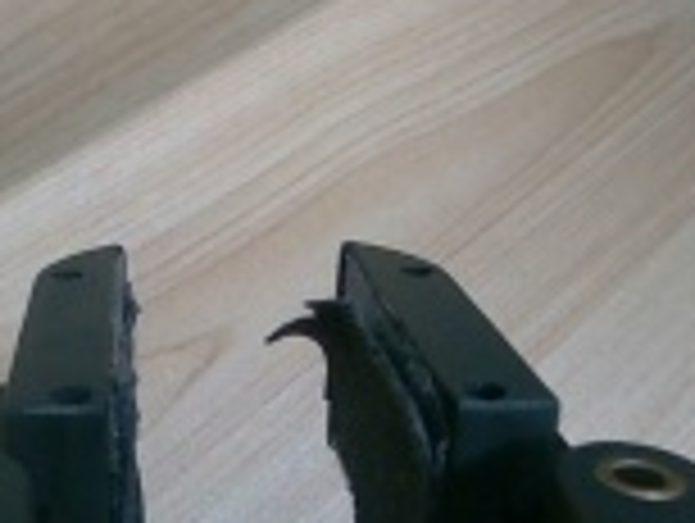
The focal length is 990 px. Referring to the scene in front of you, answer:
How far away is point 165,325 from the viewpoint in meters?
0.173

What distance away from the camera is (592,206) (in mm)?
232

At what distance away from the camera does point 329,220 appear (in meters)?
0.197

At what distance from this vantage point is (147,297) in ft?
0.568

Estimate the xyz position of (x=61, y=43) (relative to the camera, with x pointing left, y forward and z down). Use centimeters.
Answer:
(5.4, 18.3, -4.1)

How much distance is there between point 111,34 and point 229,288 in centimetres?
5.5

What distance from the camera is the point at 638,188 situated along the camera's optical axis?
241 mm

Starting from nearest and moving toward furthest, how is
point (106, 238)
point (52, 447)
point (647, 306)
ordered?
point (52, 447) < point (106, 238) < point (647, 306)

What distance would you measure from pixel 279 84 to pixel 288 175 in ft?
0.066

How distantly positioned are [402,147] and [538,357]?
51 millimetres

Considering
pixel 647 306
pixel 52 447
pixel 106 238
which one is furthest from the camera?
pixel 647 306

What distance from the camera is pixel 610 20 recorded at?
0.257 metres

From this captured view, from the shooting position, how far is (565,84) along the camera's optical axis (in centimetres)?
24.2

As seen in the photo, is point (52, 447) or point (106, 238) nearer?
point (52, 447)

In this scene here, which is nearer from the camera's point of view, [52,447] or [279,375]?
[52,447]

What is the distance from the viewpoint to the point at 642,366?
0.728 ft

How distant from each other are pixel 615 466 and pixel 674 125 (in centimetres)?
19.0

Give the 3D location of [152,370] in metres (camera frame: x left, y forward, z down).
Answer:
(0.034, 0.168, 0.019)

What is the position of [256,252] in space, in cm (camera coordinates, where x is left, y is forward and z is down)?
(1.8, 18.7, -0.2)

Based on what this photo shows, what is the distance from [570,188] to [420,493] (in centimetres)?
15.9

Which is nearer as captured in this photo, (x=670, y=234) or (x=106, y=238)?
(x=106, y=238)

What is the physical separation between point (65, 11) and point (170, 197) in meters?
0.042

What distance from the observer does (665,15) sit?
26.7cm
